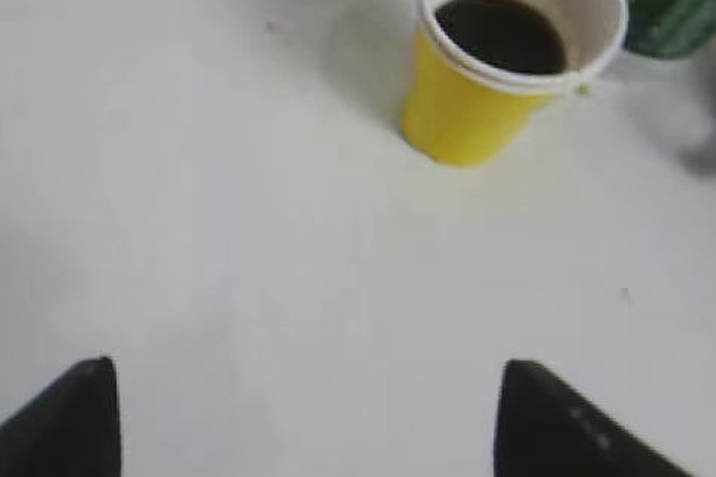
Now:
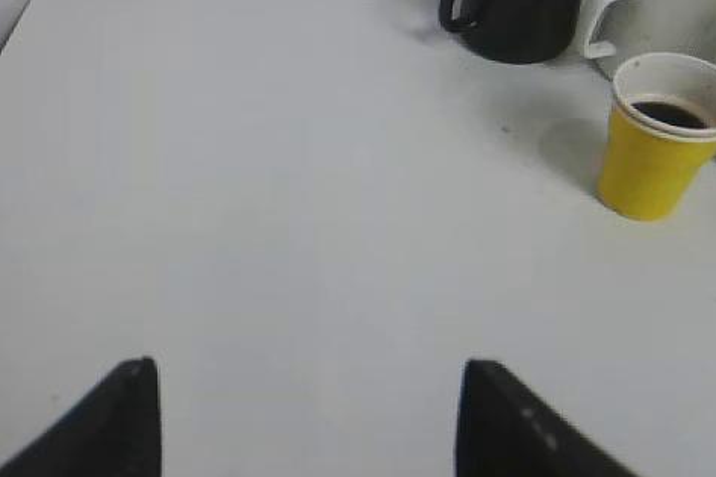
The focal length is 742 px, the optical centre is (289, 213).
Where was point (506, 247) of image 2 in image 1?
[275, 252]
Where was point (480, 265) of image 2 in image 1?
[237, 293]
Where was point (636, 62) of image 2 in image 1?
out of view
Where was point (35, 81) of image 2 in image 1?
out of view
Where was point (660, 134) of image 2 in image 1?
[492, 82]
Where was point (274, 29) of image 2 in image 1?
out of view
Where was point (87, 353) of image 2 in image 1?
out of view
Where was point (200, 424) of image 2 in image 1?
out of view
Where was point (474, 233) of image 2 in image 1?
[228, 233]
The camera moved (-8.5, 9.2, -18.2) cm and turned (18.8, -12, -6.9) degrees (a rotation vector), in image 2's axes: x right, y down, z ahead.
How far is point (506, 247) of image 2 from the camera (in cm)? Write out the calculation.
Match in image 1: (275, 252)
Lens distortion: small
Corrected for the turn = (275, 252) rotated by (-18.8, 12, 6.9) degrees = (417, 521)
Disparity in y = 521 - 247 = 274 px
Pixels from centre = 521 - 213 = 308 px
Depth = (focal length × move down - pixels from centre × move ahead) / disparity = (742 × 9.2 - 308 × (-18.2)) / 274 = (6826.4 - (-5605.6)) / 274 = 12432 / 274 = 45.4 cm
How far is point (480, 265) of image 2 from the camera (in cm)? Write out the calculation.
Match in image 1: (237, 293)
Lens distortion: small
Corrected for the turn = (237, 293) rotated by (-18.8, 12, 6.9) degrees = (371, 562)
Disparity in y = 562 - 265 = 297 px
Pixels from centre = 562 - 213 = 349 px
Depth = (focal length × move down - pixels from centre × move ahead) / disparity = (742 × 9.2 - 349 × (-18.2)) / 297 = (6826.4 - (-6351.8)) / 297 = 13178.2 / 297 = 44.4 cm
